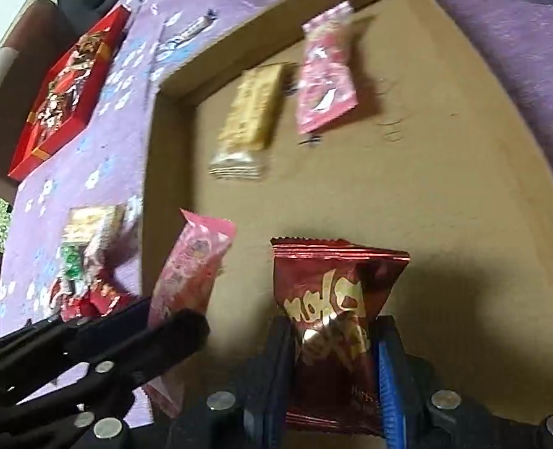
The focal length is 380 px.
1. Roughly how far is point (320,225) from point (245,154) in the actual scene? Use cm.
~7.1 centimeters
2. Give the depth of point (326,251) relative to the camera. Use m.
Looks like 0.118 meters.
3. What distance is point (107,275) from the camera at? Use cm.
I'd say 30.9 centimeters.
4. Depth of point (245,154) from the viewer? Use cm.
Estimated at 23.3 centimeters.
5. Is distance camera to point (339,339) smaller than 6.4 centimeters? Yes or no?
No
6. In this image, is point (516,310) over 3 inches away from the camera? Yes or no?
Yes
